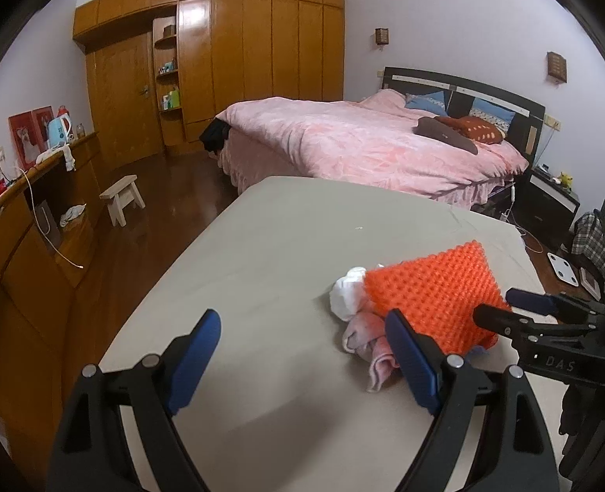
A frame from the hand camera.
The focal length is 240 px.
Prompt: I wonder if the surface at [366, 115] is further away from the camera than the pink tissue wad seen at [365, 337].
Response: yes

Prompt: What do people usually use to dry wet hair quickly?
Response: A hair dryer

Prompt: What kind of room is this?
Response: It is a bedroom.

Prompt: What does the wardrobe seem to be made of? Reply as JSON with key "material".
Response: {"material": "wood"}

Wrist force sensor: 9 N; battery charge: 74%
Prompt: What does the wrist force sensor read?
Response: The wrist force sensor reads 9 N.

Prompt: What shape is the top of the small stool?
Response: Roughly rectangular

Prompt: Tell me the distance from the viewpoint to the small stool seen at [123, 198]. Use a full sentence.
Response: The small stool seen at [123, 198] has a depth from the camera of 132.3 centimeters.

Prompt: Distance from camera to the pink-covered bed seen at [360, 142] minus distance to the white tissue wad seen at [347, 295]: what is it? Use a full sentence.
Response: With the white tissue wad seen at [347, 295] set to zero depth, the pink-covered bed seen at [360, 142] sits at 44.4 centimeters.

